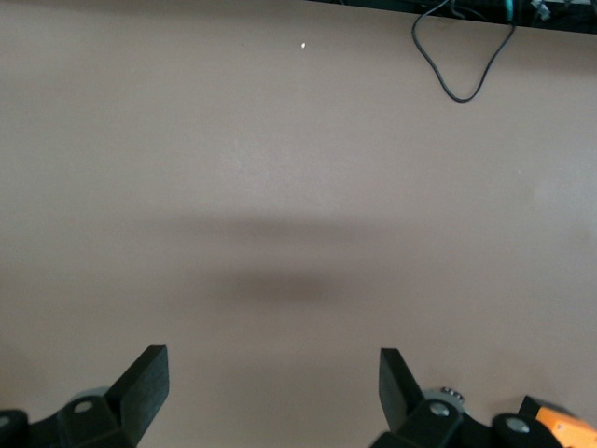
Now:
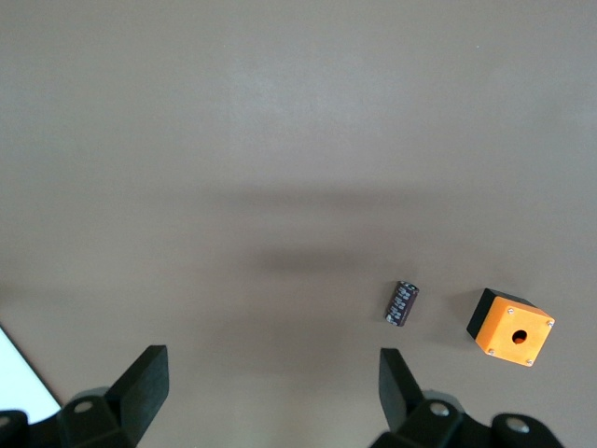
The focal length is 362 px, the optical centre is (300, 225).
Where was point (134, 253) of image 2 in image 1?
[175, 354]
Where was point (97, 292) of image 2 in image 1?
hidden
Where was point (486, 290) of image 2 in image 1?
[527, 398]
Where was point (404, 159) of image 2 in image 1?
[451, 269]
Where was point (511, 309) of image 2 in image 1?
[560, 425]
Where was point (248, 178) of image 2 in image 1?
[301, 283]
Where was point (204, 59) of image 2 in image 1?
[268, 168]
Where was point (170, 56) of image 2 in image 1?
[234, 164]
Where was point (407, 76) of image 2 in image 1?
[456, 194]
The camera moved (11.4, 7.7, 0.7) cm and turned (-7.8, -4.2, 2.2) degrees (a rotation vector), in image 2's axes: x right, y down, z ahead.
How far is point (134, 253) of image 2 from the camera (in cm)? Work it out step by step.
Match in image 1: (175, 354)
Lens distortion: small
Without the rotation = (175, 354) rotated by (7.8, 4.2, -2.2) degrees = (212, 302)
Disparity in x = 212 - 134 = 78 px
Pixels from centre = 212 - 300 = -88 px
Depth = (focal length * move right - pixels from centre * move ahead) / disparity = (362 * 11.4 - (-88) * 0.7) / 78 = (4126.8 - (-61.6)) / 78 = 4188.4 / 78 = 53.7 cm
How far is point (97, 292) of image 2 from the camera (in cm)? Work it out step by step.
Match in image 1: hidden, so can't triangulate
Depth ~ 55.5 cm
